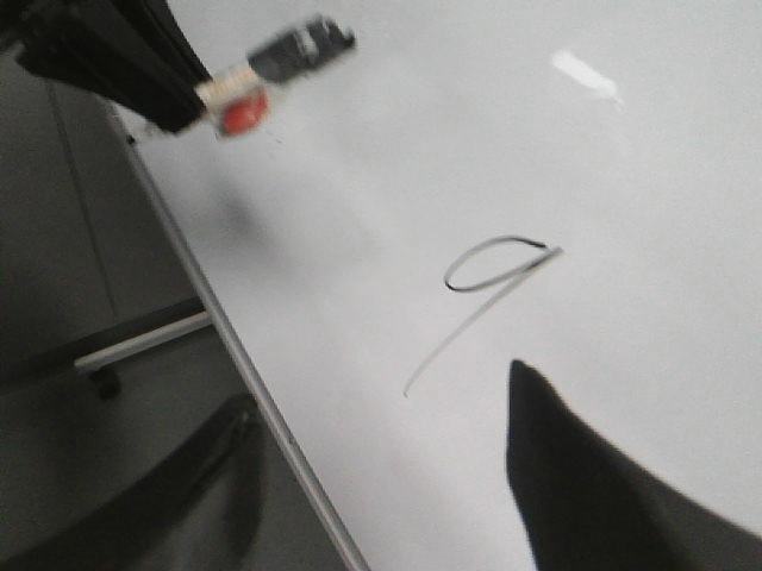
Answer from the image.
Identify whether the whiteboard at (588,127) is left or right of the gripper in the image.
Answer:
right
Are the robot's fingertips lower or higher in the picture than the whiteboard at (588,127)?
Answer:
Lower.
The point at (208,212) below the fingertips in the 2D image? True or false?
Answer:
False.
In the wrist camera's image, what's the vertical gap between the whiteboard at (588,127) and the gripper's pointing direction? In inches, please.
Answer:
1.2 up
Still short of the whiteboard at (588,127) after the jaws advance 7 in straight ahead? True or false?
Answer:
True.
